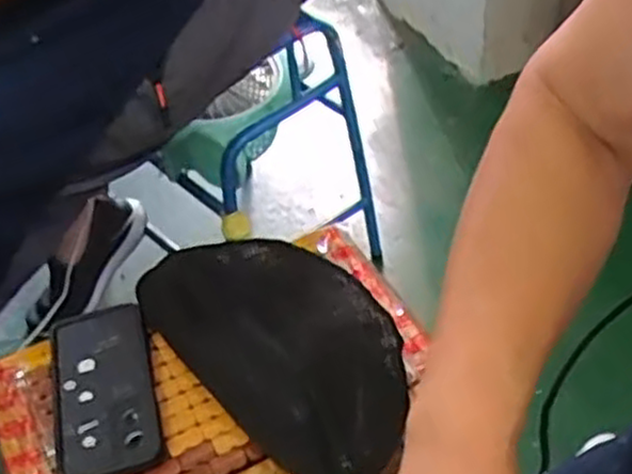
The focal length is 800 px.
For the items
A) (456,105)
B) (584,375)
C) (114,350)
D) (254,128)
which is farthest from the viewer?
(456,105)

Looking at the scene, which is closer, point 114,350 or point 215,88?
point 114,350

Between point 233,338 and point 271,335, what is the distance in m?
0.03

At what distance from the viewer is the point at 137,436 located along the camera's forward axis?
617 mm

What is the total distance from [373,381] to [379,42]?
5.765ft

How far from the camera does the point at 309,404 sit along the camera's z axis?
582 mm

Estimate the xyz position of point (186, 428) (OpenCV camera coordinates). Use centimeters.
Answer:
(-10.2, 15.2, 63.0)

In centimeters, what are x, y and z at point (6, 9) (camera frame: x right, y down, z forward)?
(-33.3, -24.5, 90.0)

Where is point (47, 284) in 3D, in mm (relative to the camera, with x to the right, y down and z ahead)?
(-445, 80, 1351)

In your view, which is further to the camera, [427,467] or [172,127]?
[172,127]

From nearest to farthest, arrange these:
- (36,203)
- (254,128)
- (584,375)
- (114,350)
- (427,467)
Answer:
(427,467) → (584,375) → (114,350) → (36,203) → (254,128)

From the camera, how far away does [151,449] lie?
60.7 cm

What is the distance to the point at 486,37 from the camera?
1754 millimetres

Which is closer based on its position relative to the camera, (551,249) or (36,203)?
(551,249)

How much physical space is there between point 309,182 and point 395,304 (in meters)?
1.03

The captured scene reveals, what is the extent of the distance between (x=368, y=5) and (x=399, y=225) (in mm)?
939

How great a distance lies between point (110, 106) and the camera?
0.87m

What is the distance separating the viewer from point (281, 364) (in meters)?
0.61

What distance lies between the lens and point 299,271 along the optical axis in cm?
70.5

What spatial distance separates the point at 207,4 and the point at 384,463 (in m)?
0.56

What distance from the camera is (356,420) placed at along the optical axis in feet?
1.94

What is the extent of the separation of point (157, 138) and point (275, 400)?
45.9 cm

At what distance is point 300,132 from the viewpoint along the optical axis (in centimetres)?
168.0
